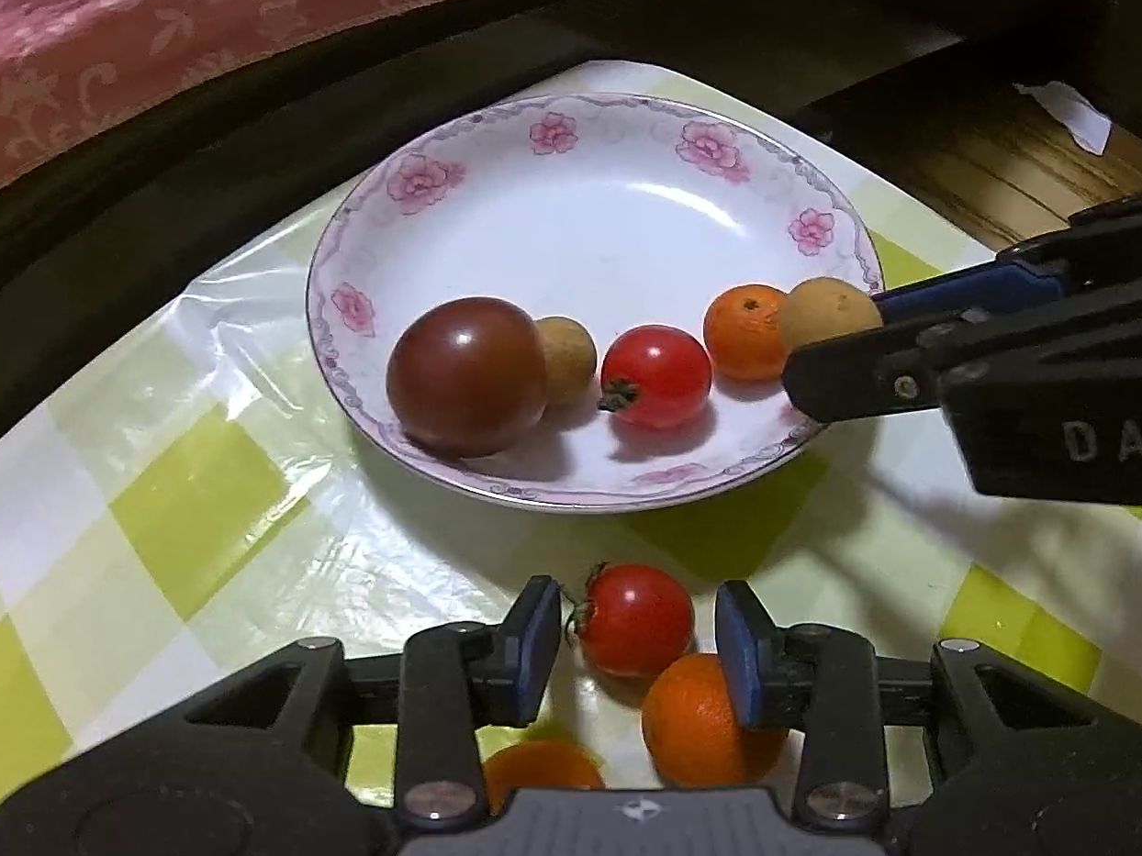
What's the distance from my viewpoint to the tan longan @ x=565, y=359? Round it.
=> around 19 cm
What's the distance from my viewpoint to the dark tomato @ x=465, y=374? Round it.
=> around 16 cm
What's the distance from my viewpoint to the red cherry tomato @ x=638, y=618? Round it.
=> around 15 cm
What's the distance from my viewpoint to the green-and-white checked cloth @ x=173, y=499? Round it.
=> around 18 cm
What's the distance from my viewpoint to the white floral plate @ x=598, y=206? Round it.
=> around 25 cm
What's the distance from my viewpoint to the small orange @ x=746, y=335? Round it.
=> around 20 cm
